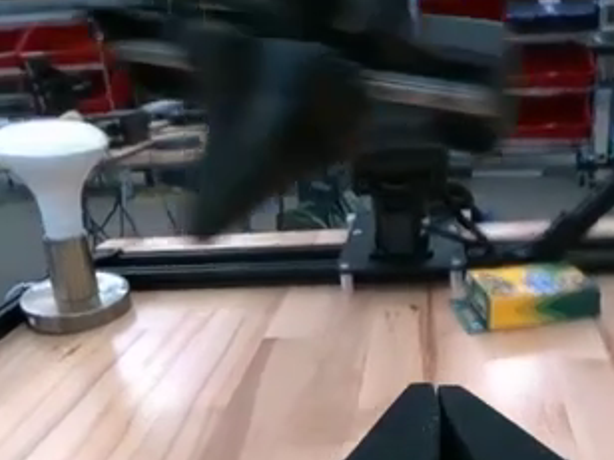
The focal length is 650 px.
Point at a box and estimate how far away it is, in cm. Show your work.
Position in the image: (519, 297)
Endpoints: (456, 302), (597, 290)
Span in pixels = sqrt((597 - 456)^2 + (302 - 290)^2) = 142 px
Physical span: about 12.1 cm
Distance from the camera = focal length * physical span / span in pixels = 650 * 12.1 / 142 = 55.4 cm
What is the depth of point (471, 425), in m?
0.087
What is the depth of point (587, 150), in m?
3.670
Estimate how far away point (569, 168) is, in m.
3.711
